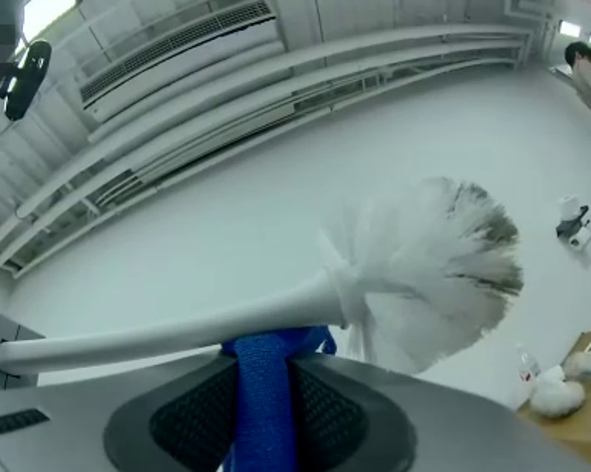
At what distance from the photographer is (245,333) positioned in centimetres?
10.0

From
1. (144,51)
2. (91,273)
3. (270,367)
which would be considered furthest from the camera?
(91,273)

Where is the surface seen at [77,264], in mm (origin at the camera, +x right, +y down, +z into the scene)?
(-1675, 223, 1324)

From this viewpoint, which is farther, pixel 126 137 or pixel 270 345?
pixel 126 137

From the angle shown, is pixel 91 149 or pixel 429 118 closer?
pixel 91 149

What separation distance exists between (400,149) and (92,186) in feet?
6.669

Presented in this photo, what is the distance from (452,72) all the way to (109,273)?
3446 millimetres

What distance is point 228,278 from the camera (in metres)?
1.048

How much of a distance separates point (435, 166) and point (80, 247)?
2.619 meters

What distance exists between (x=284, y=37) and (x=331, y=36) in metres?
0.385

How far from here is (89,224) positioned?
138.8 centimetres

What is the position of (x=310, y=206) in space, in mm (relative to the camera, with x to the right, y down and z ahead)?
(77, -157, 1210)

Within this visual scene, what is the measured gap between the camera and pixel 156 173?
4.841 ft

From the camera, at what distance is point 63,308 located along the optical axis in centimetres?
111.1

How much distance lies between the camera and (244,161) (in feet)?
5.071

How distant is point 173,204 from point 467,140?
2.012 meters

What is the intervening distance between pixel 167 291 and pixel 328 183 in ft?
3.441

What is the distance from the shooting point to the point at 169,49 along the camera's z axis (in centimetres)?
97.7

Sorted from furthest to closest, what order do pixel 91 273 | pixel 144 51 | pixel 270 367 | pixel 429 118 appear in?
pixel 429 118 → pixel 91 273 → pixel 144 51 → pixel 270 367

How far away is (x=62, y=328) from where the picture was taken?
3.344 feet

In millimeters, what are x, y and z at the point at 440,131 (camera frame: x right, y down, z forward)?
(987, -698, 1373)

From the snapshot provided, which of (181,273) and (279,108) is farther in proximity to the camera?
(279,108)

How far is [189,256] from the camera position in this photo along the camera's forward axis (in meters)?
1.165
